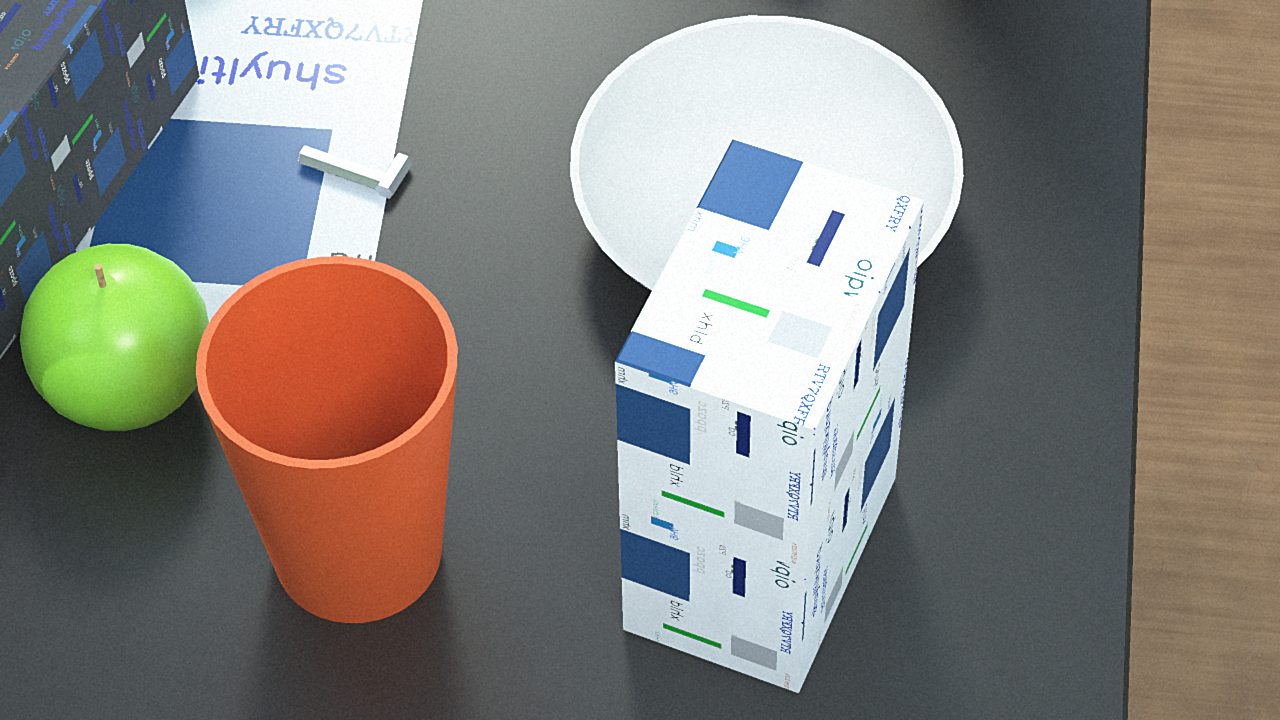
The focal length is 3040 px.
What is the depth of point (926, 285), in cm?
109.4
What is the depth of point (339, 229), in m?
1.111
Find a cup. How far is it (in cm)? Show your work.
Location: (331, 398)
Opposite edges: (214, 428), (449, 448)
Size in pixels = √((449 - 214)² + (448 - 428)²) = 236 px
Real size ≈ 7.5 cm
Depth = focal length · real size / size in pixels = 3040 · 7.5 / 236 = 96.6 cm
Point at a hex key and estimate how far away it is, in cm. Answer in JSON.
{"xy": [358, 171], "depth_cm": 111.9}
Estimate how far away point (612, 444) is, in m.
1.055
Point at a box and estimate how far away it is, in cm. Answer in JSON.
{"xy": [763, 411], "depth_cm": 87.6}
